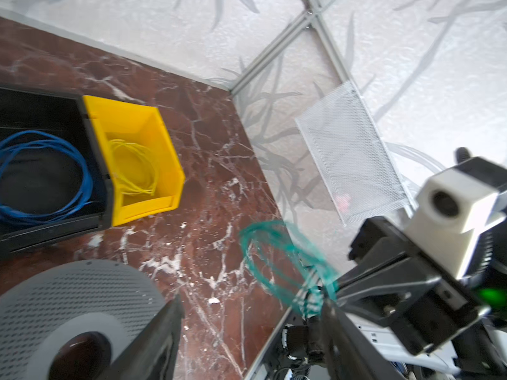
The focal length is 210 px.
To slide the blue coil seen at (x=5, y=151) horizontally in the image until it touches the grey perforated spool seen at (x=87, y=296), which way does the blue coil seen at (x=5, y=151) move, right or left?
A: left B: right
B

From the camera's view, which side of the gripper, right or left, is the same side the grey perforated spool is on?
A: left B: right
A

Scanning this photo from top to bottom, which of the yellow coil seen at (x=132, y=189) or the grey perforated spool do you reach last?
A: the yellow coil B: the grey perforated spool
B

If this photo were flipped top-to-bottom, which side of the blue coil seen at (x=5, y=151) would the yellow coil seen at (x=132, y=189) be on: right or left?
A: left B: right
B

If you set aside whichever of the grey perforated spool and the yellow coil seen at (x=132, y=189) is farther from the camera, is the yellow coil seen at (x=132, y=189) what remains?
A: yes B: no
B

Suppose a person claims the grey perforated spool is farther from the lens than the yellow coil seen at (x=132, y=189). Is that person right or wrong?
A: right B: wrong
B

